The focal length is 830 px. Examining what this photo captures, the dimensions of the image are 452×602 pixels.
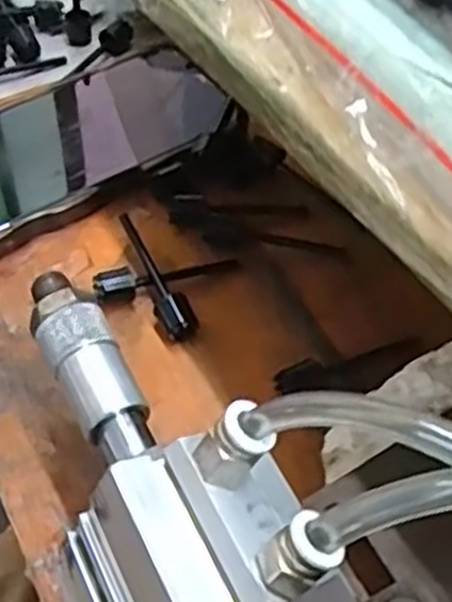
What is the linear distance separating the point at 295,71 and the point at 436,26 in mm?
43

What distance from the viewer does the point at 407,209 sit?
21.1cm

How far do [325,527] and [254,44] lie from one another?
141 mm

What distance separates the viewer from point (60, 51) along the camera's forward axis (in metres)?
0.46

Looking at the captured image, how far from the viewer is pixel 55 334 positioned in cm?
26.1

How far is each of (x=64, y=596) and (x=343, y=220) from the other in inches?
8.16

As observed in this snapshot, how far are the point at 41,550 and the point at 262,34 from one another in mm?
191

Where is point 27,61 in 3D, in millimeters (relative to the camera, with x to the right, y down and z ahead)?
(-109, -132, 443)

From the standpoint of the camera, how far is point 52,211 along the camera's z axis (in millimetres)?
372

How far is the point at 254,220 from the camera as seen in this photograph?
380 mm

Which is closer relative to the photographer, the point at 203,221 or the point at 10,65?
the point at 203,221

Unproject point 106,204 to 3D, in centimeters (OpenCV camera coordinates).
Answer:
(-5.6, -4.6, 38.1)

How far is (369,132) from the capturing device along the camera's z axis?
0.22 m

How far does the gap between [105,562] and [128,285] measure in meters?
0.15

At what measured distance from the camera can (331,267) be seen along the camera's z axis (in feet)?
1.23

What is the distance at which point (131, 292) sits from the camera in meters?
0.35

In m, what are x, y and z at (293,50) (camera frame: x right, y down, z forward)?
(0.019, -0.073, 0.240)

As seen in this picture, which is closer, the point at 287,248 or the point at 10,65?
the point at 287,248

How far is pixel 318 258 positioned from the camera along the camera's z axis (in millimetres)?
376

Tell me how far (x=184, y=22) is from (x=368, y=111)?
81 millimetres
